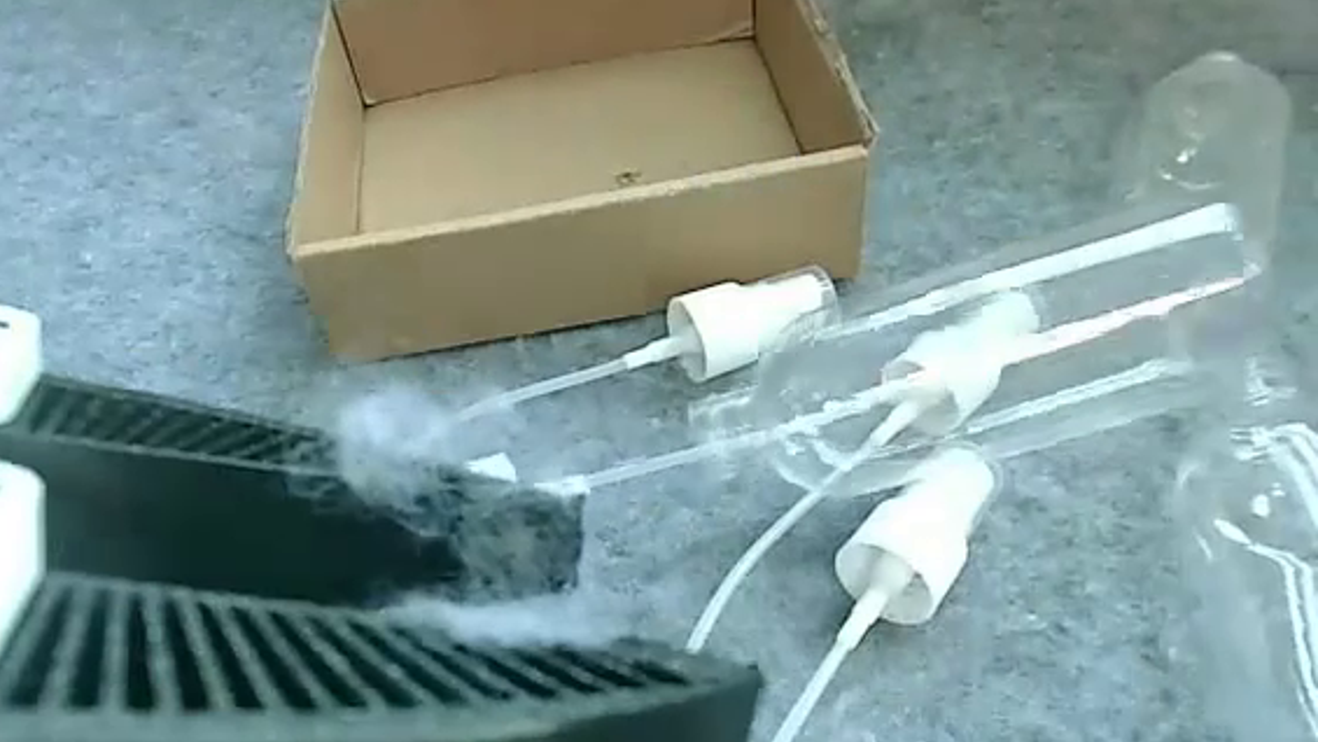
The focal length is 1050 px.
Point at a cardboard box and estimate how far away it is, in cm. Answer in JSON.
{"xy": [568, 138], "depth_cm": 35.8}
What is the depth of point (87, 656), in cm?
6.3
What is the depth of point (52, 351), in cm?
32.4
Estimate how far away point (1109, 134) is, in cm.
32.2
